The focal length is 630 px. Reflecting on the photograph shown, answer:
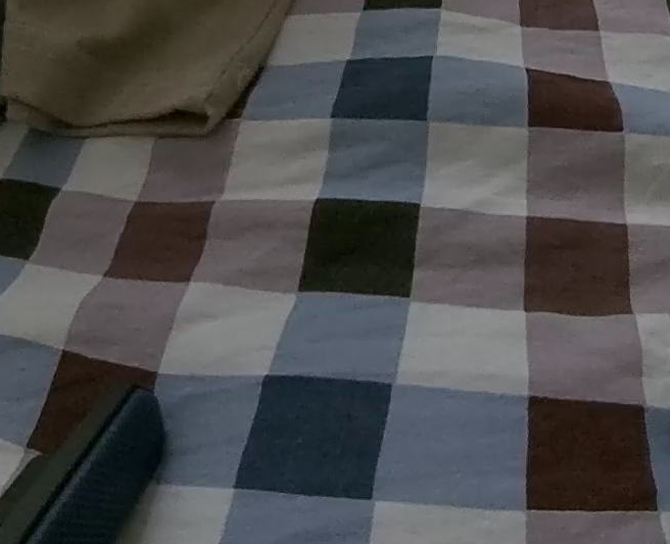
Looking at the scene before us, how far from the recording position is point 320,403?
114 millimetres

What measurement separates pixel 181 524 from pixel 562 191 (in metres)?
0.108

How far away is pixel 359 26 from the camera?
177mm

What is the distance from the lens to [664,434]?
0.333 feet

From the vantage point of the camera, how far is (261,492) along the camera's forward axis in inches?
4.04

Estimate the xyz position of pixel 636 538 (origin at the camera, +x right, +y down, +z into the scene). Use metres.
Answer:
(0.047, 0.045, 0.087)

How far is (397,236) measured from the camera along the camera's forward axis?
0.138m

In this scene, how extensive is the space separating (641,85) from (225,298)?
0.123 metres

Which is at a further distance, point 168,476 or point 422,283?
point 422,283

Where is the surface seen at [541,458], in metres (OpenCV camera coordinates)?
(0.035, 0.033, 0.101)

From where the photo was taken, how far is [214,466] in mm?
107

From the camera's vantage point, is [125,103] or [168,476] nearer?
[168,476]

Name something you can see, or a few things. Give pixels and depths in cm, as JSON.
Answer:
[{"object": "bed", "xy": [484, 211], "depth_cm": 13.9}]

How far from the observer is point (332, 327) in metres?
0.126

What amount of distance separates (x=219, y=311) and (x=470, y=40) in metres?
0.104

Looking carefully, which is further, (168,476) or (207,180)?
(207,180)

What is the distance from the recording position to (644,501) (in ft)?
0.301

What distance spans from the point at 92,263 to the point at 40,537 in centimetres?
8.1
